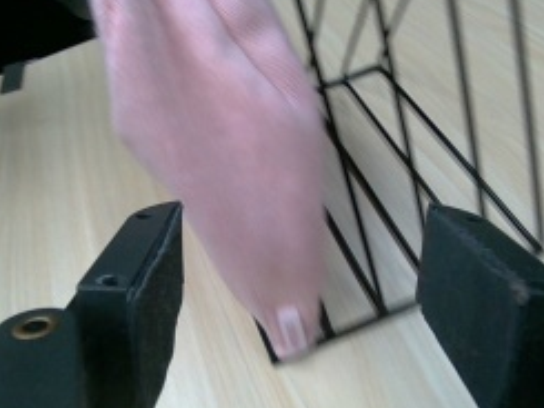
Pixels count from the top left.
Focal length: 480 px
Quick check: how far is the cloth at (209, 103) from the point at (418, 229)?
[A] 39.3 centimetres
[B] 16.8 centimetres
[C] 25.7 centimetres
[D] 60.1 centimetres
B
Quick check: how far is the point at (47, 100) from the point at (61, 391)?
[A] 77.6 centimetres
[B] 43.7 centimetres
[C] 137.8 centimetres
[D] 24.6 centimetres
B
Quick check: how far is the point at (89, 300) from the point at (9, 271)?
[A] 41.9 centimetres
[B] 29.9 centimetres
B
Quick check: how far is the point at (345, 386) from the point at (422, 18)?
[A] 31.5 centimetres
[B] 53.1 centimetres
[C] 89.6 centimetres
A
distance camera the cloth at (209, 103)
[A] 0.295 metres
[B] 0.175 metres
B
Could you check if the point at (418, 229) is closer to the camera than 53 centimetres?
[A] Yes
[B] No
A
